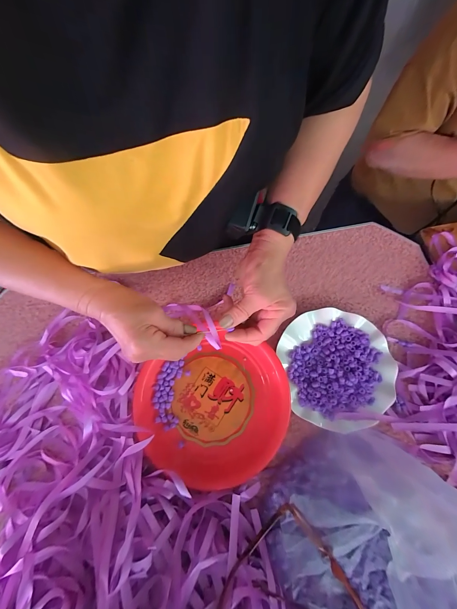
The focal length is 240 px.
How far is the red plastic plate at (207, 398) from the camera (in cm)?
37.5
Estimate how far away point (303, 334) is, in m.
0.37
